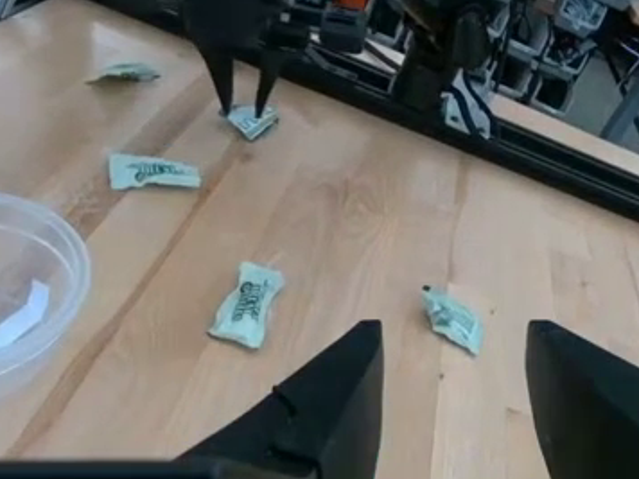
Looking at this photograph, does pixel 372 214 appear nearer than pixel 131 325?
No

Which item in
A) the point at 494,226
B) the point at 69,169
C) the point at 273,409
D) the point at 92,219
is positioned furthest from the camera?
the point at 494,226

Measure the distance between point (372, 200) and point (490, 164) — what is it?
0.180 metres

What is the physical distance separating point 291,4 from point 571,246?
1.070 ft

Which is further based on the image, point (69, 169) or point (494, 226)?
point (494, 226)

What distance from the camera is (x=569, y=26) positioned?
1836mm

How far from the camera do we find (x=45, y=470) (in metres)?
0.037

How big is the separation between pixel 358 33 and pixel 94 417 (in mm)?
309

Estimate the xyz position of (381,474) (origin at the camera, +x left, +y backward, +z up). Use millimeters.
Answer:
(-34, -306, -125)

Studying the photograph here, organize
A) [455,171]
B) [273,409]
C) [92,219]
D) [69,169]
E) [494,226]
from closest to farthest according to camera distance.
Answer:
[273,409], [92,219], [69,169], [494,226], [455,171]

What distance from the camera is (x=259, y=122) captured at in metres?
0.509

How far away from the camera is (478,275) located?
45.1 centimetres

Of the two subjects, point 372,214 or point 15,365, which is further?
point 372,214

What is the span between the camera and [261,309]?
1.187ft

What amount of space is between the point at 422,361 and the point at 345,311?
0.198ft

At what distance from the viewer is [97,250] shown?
369mm

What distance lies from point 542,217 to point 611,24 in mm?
1643

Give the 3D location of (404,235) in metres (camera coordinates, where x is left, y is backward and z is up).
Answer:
(-0.070, -0.463, 0.003)

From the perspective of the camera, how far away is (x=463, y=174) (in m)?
0.563

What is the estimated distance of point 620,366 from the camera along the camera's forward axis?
0.258 ft

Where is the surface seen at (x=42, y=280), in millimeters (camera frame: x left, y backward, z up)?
(143, -323, -22)

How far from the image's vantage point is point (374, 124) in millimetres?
586
